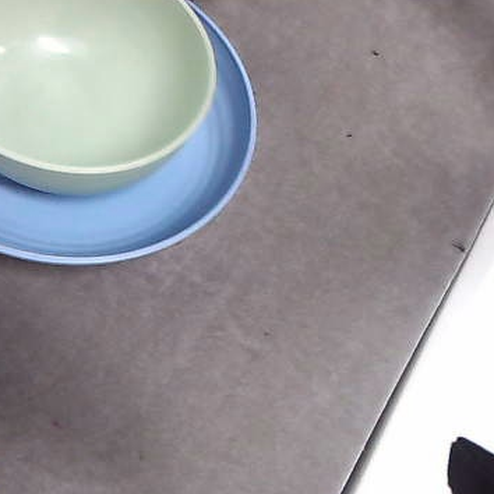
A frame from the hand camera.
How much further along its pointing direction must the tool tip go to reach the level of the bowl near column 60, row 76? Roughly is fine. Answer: 12 inches.
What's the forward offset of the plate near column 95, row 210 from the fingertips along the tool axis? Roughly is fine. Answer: 10 inches.
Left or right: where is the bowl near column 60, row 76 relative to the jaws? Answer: Left.
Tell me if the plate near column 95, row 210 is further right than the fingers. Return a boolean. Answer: False
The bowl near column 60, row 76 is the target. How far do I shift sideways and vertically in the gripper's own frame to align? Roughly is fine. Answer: Left 4 inches / up 3 inches.
